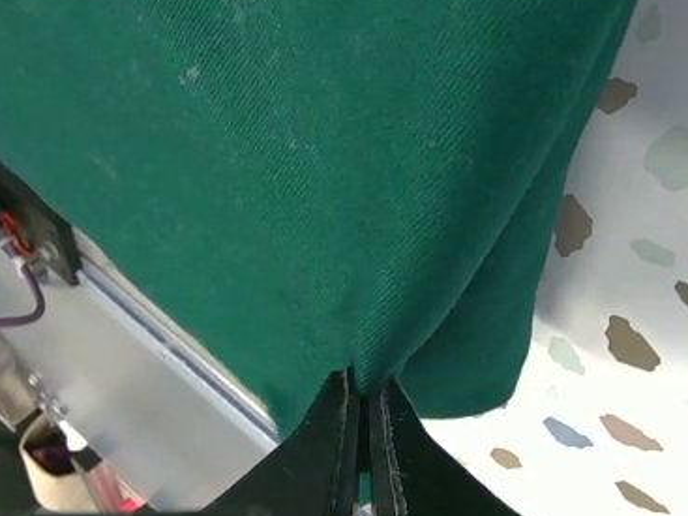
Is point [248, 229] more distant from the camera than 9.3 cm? Yes.
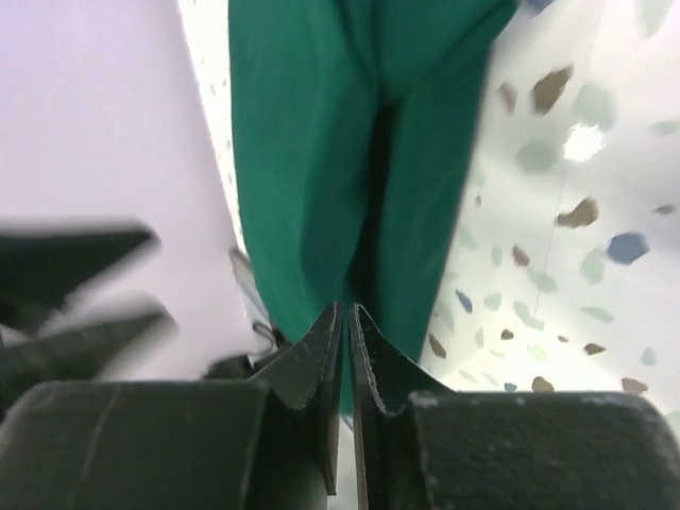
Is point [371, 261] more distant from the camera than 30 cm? No.
